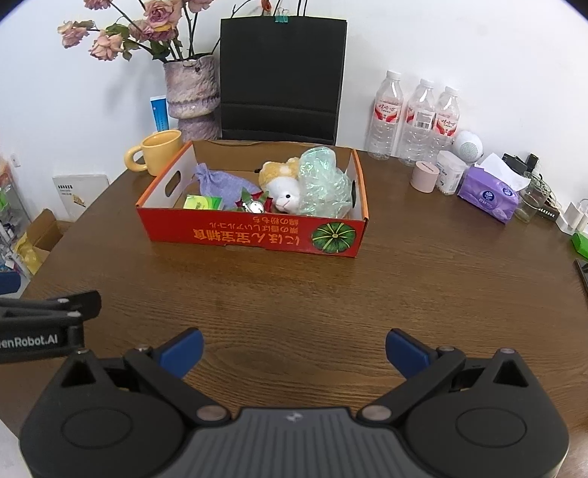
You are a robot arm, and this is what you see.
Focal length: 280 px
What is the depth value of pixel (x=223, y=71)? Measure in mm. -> Estimated at 509 millimetres.
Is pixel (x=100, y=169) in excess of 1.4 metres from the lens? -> No
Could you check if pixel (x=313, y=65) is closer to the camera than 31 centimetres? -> No
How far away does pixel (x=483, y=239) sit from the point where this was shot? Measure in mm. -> Pixel (x=483, y=239) sits about 459 millimetres away.
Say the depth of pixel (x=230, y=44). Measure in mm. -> About 466 millimetres from the camera.
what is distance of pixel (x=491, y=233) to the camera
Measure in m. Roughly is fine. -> Approximately 0.47 metres.
